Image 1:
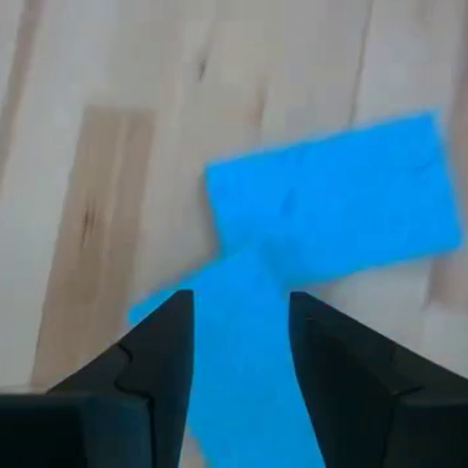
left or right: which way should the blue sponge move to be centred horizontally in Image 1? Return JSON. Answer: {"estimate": "left"}
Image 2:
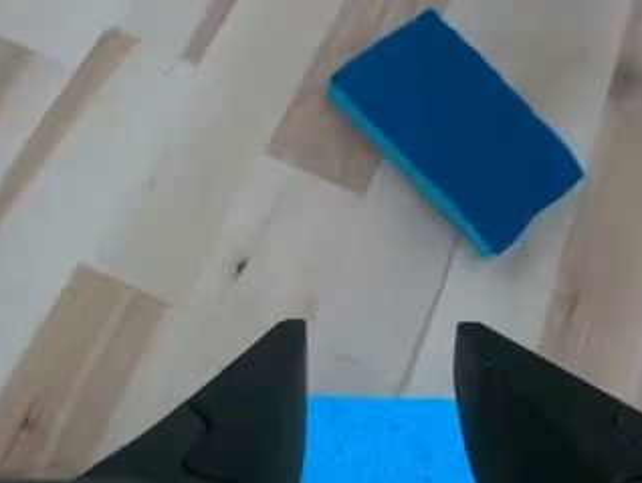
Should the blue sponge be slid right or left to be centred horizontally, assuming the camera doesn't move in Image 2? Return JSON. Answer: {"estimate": "left"}
